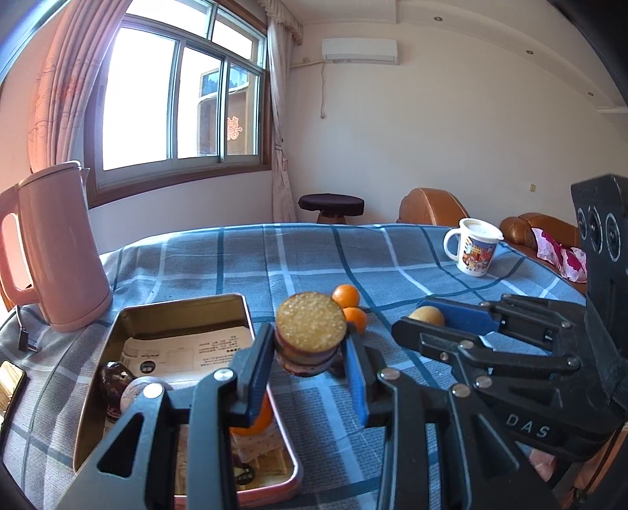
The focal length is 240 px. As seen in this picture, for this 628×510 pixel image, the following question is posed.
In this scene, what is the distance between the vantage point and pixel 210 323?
0.257m

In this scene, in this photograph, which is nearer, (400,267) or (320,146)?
(400,267)

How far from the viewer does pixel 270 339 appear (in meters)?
0.106

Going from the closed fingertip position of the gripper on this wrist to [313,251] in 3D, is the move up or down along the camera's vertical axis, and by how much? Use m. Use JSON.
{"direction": "up", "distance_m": 0.064}

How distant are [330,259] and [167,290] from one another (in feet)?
0.900

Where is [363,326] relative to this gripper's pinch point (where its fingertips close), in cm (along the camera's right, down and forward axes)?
(6.3, 3.0, 12.5)

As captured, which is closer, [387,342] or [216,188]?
[387,342]

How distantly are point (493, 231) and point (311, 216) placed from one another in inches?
87.33

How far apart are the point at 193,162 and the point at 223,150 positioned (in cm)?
35.8

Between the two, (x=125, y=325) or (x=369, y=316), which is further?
(x=369, y=316)

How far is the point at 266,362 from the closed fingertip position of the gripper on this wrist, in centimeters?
4.0

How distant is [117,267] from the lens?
34.2 centimetres

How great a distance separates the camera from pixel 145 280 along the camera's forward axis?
12.86 inches

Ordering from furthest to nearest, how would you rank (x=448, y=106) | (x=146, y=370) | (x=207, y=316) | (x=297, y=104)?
(x=297, y=104) → (x=448, y=106) → (x=207, y=316) → (x=146, y=370)

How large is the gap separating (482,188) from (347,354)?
9.083 feet

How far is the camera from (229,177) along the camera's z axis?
5.576 feet

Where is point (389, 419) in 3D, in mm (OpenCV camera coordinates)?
(27, 49, 64)

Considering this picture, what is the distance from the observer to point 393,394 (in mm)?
69

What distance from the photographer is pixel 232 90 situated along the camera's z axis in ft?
5.156

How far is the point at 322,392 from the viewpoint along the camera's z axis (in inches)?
7.55

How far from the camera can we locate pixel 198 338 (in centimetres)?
24.2

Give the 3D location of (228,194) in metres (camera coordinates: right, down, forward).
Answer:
(-0.609, -0.573, 1.728)

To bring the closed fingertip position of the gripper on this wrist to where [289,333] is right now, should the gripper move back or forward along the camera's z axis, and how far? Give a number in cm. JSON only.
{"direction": "back", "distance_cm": 2.9}

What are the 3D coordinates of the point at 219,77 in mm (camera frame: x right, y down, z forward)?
(-680, -1495, 1342)

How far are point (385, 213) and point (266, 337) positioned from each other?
2.536 m

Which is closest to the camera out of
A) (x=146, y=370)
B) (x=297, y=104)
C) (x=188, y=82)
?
(x=146, y=370)

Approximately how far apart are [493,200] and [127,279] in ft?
9.665
